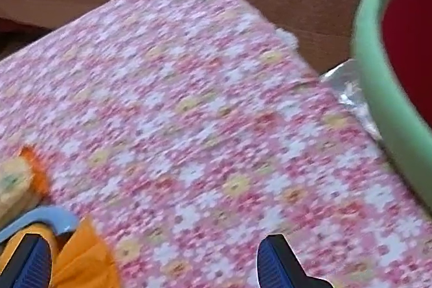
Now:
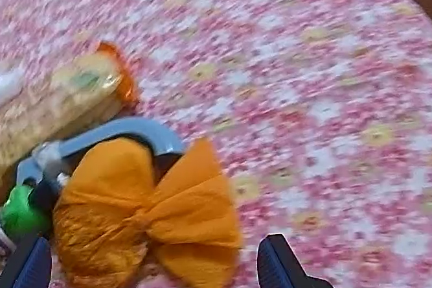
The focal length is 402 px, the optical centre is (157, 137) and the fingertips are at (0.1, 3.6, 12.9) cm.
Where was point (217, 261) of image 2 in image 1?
out of view
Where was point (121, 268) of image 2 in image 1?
out of view
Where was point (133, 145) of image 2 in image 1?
[42, 229]
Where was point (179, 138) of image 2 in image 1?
[78, 218]
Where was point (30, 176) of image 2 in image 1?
out of view
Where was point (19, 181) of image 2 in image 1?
out of view
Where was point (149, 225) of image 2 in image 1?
out of view
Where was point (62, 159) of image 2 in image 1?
out of view
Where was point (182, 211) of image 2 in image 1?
[74, 274]
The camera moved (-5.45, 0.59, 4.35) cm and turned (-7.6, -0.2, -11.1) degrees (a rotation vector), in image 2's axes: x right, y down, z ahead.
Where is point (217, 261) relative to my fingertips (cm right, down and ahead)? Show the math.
In image 1: out of view, so can't triangulate
Estimated depth ≈ 13.0 cm
Right of the camera ≈ 2.0 cm
Down from the camera ≈ 4.2 cm
Offset = (right, down, depth) − fingertips = (2.0, 4.2, 13.0) − (0.1, 3.6, 12.9) = (1.9, 0.6, 0.1) cm
Would closing now pinch that exact spot? yes
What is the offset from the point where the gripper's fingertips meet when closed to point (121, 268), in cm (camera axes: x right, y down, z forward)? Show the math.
In image 1: out of view, so can't triangulate
Estimated depth ≈ 13.2 cm
Right of the camera ≈ -1.2 cm
Down from the camera ≈ 4.5 cm
Offset = (right, down, depth) − fingertips = (-1.2, 4.5, 13.2) − (0.1, 3.6, 12.9) = (-1.3, 0.9, 0.3) cm
Would closing now pinch that exact spot? yes
